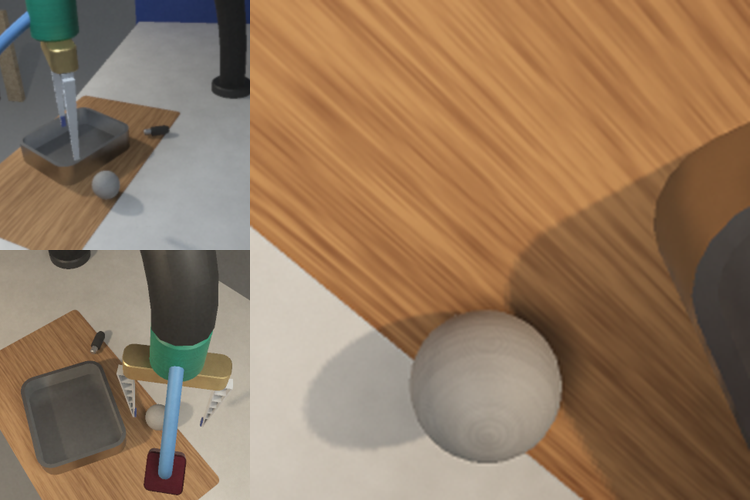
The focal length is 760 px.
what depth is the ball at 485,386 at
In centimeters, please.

19cm

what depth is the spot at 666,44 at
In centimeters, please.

20cm

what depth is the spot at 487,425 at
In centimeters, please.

19cm

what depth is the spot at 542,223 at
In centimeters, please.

22cm

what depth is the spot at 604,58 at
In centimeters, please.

20cm

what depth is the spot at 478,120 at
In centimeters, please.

20cm

